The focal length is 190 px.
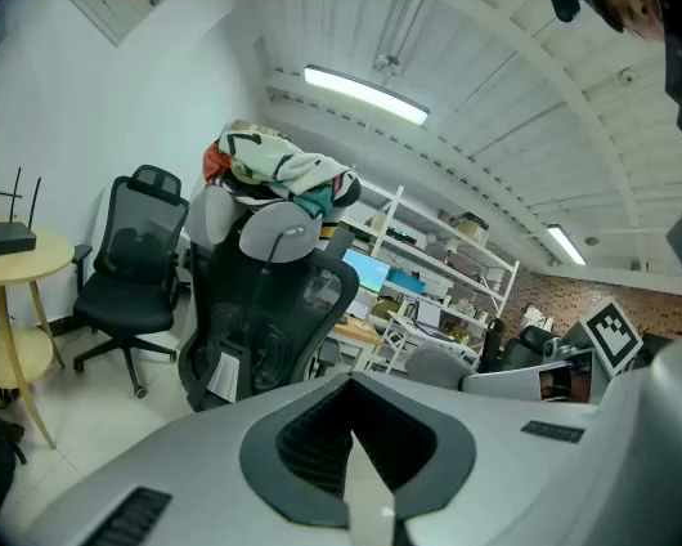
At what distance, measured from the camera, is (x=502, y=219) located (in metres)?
2.70

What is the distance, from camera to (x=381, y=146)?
251.5cm

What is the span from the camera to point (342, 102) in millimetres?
2116

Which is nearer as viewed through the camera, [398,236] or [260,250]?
[260,250]

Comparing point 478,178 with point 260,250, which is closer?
point 260,250

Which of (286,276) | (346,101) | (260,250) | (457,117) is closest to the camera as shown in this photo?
(260,250)

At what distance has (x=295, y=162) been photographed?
319 millimetres

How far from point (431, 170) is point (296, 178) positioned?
9.923ft

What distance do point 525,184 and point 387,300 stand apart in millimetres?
2577

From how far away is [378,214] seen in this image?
201.3 centimetres

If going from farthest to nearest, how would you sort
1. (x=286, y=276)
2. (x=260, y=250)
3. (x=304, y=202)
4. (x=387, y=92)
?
(x=387, y=92) → (x=286, y=276) → (x=304, y=202) → (x=260, y=250)

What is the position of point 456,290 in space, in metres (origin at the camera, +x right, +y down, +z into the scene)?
(2.096, 0.322, 3.186)

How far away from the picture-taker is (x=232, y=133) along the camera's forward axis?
1.038 ft

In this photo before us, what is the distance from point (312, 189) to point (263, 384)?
0.64 metres

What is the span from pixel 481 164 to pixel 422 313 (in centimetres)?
223.2

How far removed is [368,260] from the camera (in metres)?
1.43

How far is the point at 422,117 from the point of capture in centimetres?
138.9

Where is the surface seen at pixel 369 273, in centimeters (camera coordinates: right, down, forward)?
(21.0, 0.5, 139.4)

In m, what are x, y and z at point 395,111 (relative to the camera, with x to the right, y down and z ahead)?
(0.492, -1.519, 1.457)

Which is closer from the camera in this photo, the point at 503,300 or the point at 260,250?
the point at 260,250

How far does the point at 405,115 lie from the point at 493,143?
3.968 feet

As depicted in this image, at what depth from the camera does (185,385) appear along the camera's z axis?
1.798 ft

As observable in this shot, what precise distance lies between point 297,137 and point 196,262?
302.2 centimetres
